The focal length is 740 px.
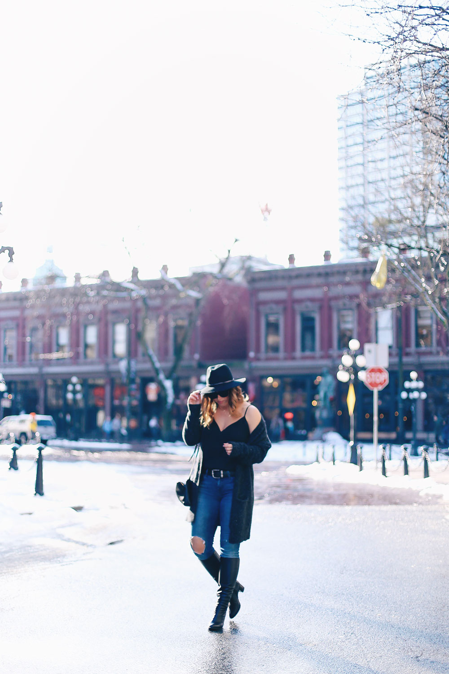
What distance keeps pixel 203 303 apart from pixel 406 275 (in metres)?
18.4

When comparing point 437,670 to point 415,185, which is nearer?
point 437,670

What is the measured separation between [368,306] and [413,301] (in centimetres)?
964

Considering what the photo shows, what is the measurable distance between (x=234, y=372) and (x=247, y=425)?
131ft

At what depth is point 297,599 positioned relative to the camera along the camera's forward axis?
6660 mm

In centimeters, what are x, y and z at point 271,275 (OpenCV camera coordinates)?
(284, -370, 4425)

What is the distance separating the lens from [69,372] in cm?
5106

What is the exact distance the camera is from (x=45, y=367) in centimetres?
5216

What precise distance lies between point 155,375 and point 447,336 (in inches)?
668

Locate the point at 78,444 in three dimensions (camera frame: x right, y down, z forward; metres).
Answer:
(-8.28, 6.11, 41.94)

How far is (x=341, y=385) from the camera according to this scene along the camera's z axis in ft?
137

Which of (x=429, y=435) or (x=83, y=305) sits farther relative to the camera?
(x=83, y=305)

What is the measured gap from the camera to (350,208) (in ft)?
78.7

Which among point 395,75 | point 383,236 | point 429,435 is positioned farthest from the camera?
point 429,435

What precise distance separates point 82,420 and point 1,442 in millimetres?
13805

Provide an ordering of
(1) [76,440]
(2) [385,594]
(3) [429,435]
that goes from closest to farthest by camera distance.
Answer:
(2) [385,594] < (3) [429,435] < (1) [76,440]

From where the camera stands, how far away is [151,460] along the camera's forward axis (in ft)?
98.1

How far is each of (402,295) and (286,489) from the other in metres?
19.3

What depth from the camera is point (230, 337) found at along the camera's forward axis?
4869 centimetres

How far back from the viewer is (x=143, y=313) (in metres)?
40.4

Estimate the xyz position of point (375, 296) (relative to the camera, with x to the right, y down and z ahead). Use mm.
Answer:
(8342, -2225, 40875)

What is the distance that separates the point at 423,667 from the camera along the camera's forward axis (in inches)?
191
